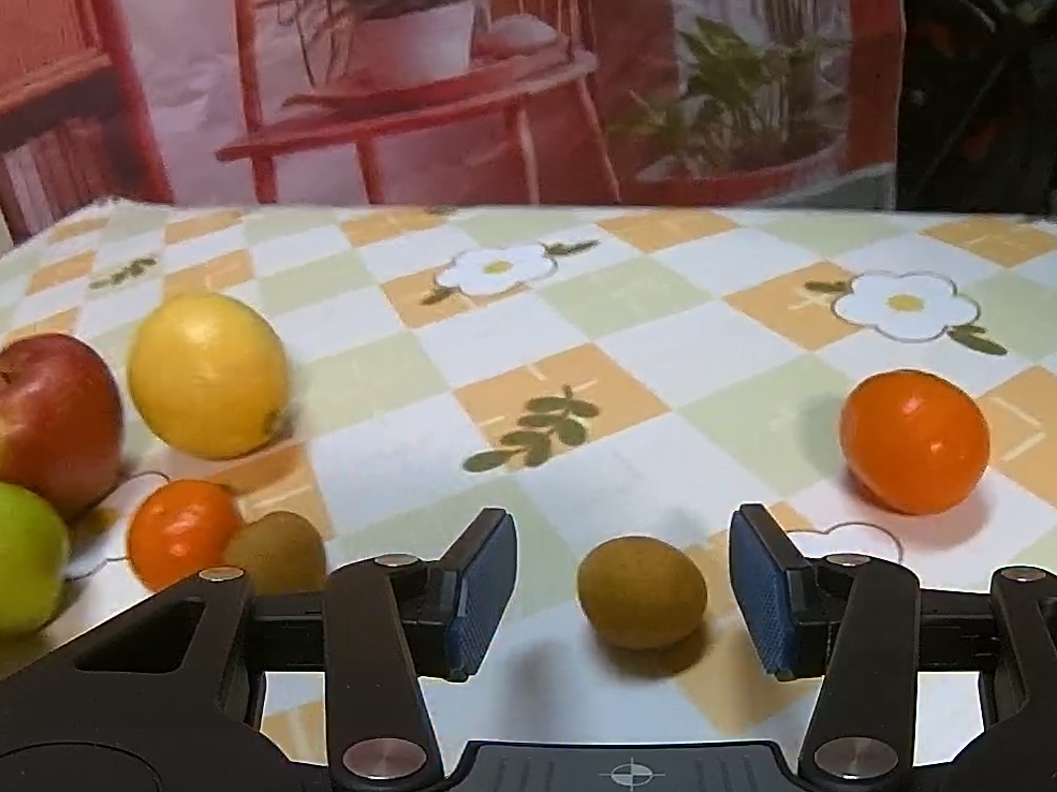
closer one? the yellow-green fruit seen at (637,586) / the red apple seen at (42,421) yellow-green fruit
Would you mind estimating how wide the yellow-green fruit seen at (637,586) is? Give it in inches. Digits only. 1
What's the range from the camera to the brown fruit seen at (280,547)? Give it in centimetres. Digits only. 18
